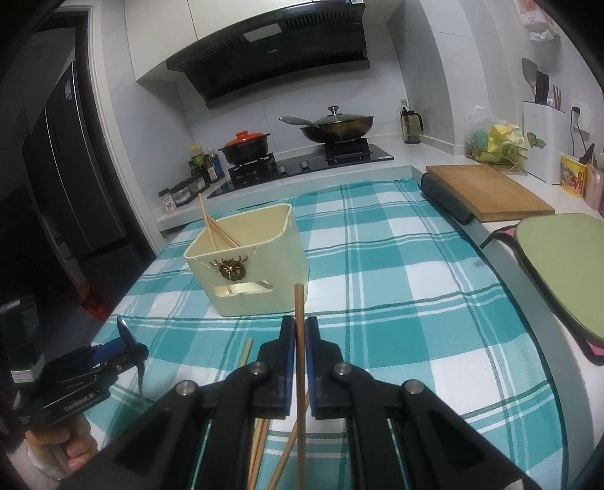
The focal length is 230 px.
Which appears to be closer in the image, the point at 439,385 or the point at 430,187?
the point at 439,385

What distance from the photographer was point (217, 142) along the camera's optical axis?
119.4 centimetres

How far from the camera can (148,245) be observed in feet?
2.828

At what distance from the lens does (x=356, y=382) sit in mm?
70

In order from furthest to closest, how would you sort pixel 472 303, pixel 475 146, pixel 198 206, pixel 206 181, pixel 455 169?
pixel 206 181 > pixel 198 206 > pixel 475 146 > pixel 455 169 > pixel 472 303

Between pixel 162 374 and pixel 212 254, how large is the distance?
212 millimetres

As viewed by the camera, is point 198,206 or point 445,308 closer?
point 445,308

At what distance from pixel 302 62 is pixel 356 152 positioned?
55.7cm

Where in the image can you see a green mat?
(562, 259)

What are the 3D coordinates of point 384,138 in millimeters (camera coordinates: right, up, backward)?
(469, 668, -1081)

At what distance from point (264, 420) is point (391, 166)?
729 mm

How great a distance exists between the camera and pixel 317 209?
24.89 inches

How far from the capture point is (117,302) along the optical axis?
48.33 inches

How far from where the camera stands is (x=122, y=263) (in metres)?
0.971

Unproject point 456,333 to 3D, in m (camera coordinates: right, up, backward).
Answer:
(0.197, -0.090, -0.231)

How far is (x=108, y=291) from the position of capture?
117.1 centimetres

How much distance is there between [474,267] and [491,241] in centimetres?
5.5

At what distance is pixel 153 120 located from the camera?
2.707ft

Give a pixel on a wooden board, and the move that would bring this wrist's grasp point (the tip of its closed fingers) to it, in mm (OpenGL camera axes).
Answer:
(491, 192), offset (385, 173, -200)
